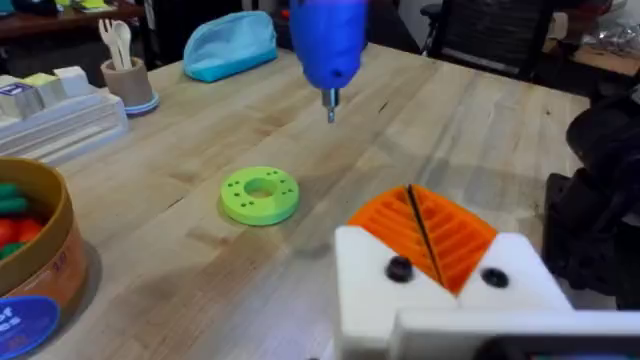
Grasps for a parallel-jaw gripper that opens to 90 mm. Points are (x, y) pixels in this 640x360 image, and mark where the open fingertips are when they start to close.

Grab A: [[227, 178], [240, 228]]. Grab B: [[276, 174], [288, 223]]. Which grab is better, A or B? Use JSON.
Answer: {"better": "B", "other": "slips"}

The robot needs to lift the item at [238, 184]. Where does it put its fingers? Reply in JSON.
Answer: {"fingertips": [[214, 224], [261, 196]]}

